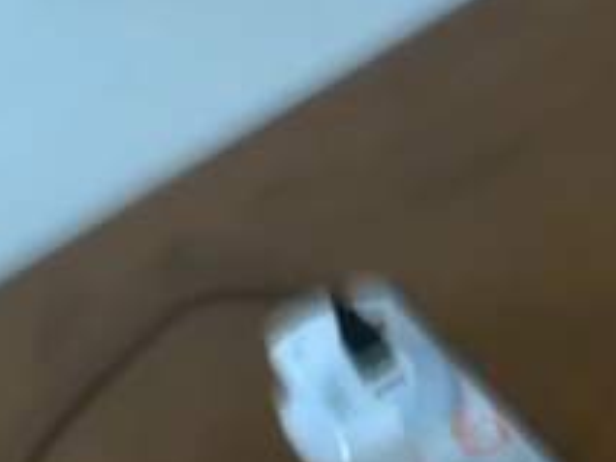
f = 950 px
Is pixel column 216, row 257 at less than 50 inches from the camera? Yes.
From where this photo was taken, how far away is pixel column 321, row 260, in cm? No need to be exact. Estimated at 52 centimetres.
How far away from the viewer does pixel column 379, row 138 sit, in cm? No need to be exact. It's about 58 centimetres away.
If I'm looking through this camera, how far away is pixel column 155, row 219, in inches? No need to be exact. Maybe 23 inches.
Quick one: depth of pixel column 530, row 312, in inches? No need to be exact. About 18 inches.
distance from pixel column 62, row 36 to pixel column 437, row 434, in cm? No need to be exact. It's about 33 centimetres.
